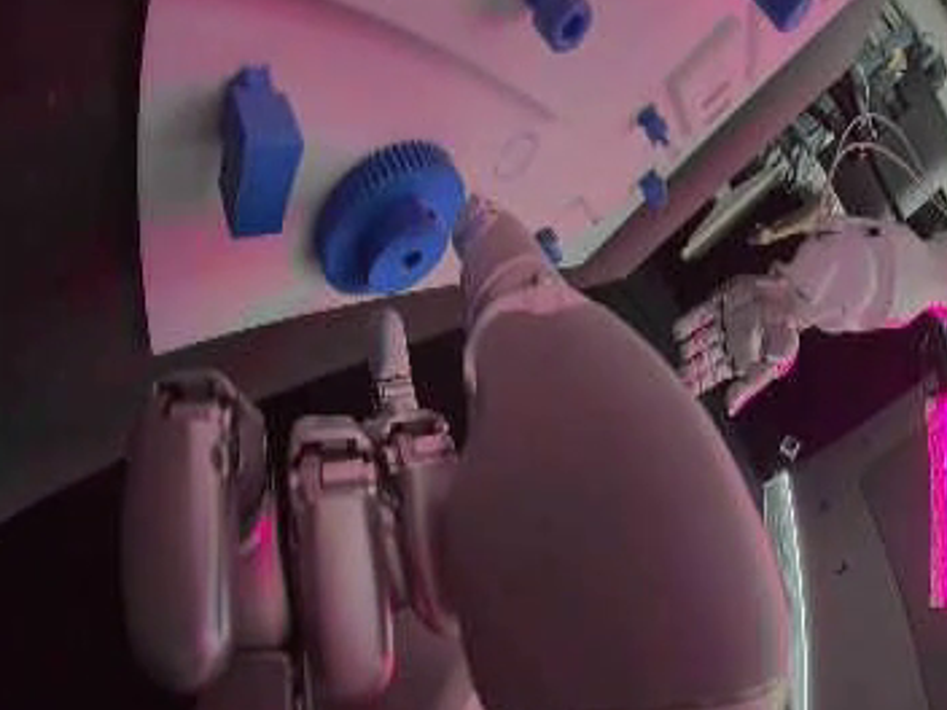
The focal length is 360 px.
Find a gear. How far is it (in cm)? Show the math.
Position in the image: (391, 219)
Opposite edges: (327, 284), (453, 158)
Size in pixels = √((453 − 327)² + (284 − 158)²) = 178 px
True size ≈ 5.9 cm
Distance from the camera = focal length × true size ÷ size in pixels = 360 × 5.9 ÷ 178 = 11.9 cm
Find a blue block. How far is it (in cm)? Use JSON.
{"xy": [259, 146], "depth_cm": 5.6}
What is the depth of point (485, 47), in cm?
9.0
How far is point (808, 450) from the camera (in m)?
2.120
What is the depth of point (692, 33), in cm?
13.9
